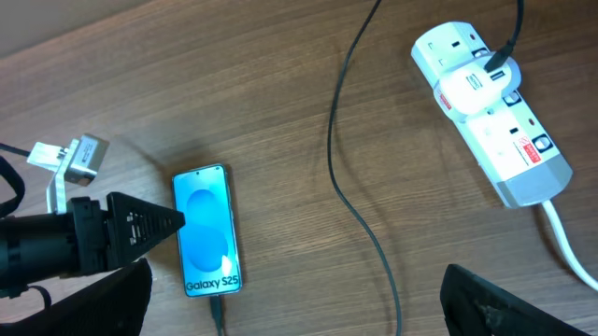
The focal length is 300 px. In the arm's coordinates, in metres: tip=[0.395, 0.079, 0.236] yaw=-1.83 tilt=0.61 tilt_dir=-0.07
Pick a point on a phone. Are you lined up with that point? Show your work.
Phone: at (208, 252)
Where the gripper would land if it went straight down: (326, 237)
Gap right in the image: about -0.134 m
Gap up in the image: about -0.018 m
Image right, in the arm's axes = (cos(yaw), sin(yaw)) = (cos(-1.83), sin(-1.83)) = (-0.256, -0.967)
Image up, in the arm's axes = (-sin(yaw), cos(yaw)) = (0.967, -0.256)
Move = gap right * image right + gap up * image up = -0.134 * (-0.256, -0.967) + (-0.018) * (0.967, -0.256) = (0.017, 0.134) m
New position = tip + move = (0.395, 0.079) + (0.017, 0.134) = (0.412, 0.213) m
Length of the move = sqrt(0.017^2 + 0.134^2) = 0.135 m
Lined up (within 0.02 m)? 0.135 >= 0.02, so no
